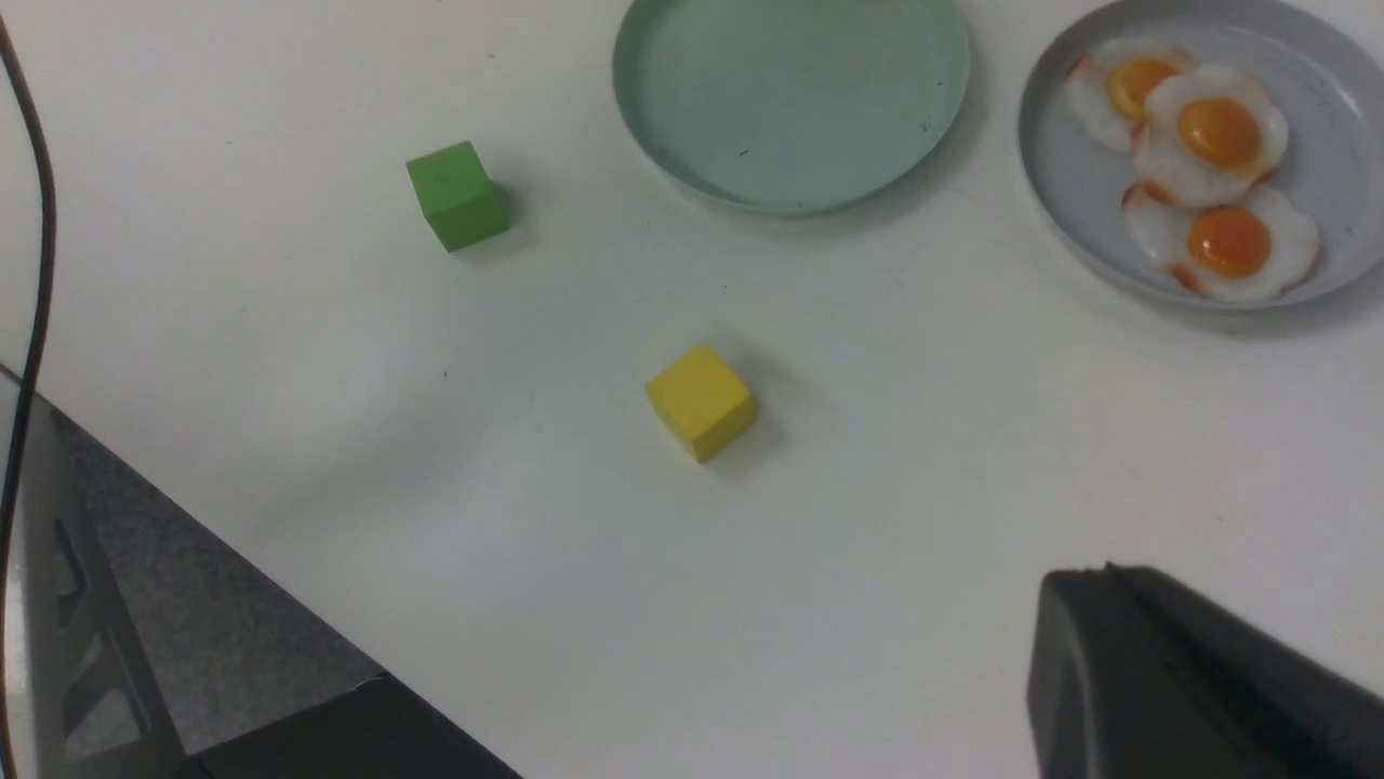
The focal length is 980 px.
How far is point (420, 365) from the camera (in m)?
0.497
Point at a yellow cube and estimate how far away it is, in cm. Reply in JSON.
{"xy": [699, 393], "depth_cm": 44.4}
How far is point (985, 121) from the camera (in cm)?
52.7
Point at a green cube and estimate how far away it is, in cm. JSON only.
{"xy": [458, 198], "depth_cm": 48.9}
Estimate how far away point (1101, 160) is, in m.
0.507
